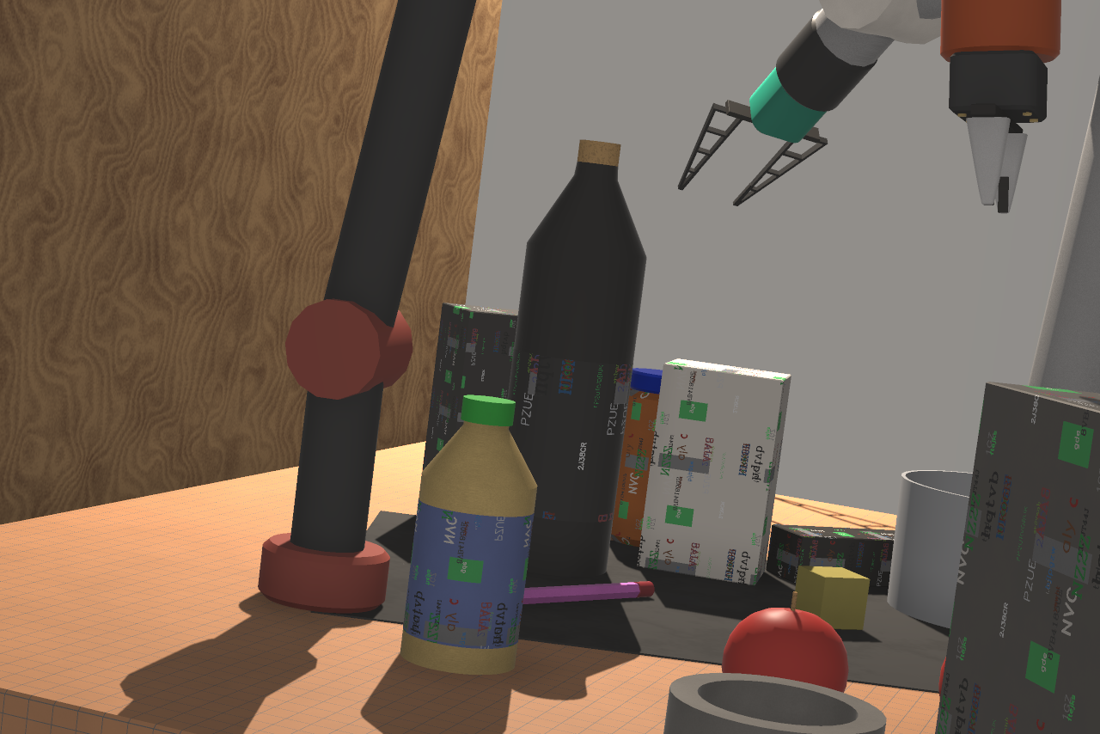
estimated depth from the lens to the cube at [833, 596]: 4.4ft.
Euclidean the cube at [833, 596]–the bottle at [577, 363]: 0.8ft.
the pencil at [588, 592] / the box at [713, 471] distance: 0.6ft.
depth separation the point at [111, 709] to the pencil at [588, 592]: 1.3ft.
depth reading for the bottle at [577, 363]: 4.6ft.
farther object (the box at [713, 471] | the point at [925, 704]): The box at [713, 471].
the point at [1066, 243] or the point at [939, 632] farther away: The point at [1066, 243].
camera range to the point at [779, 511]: 6.2ft.
